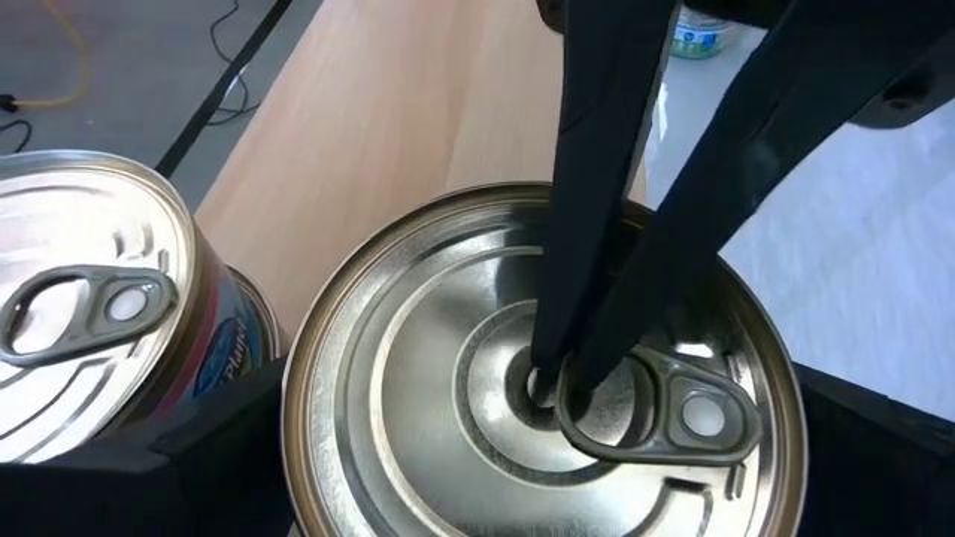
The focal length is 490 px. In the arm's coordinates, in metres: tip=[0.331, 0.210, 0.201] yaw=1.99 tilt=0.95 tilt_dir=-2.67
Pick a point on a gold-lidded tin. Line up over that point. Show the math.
Gold-lidded tin: pixel (521, 390)
Spot straight below the gripper: (526, 358)
Offset right in the picture ≈ -0.002 m
Offset up in the picture ≈ -0.017 m
Picture right, in the arm's axes = (cos(yaw), sin(yaw)) = (cos(1.99), sin(1.99)) = (-0.407, 0.913)
Picture up, in the arm's axes = (-sin(yaw), cos(yaw)) = (-0.913, -0.407)
Move = offset right × picture right + offset up × picture up = -0.002 × (-0.407, 0.913) + (-0.017) × (-0.913, -0.407) = (0.016, 0.005) m
New position = tip + move = (0.331, 0.210) + (0.016, 0.005) = (0.347, 0.215) m
Length of the move = √(0.016² + 0.005²) = 0.017 m
Lined up already (within 0.02 m)? 0.017 < 0.02, so yes
